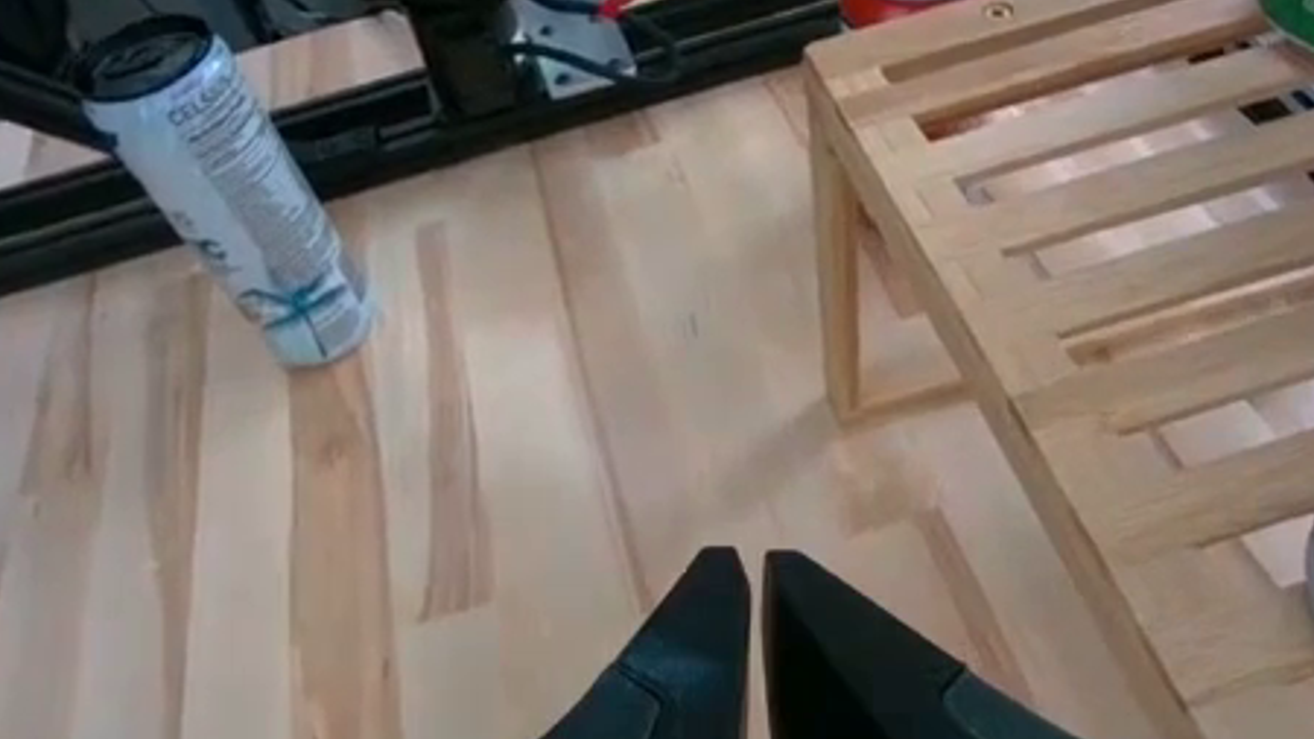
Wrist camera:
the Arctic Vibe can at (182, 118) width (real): 5.5 cm
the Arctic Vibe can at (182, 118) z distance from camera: 34.8 cm
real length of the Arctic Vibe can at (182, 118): 15.9 cm
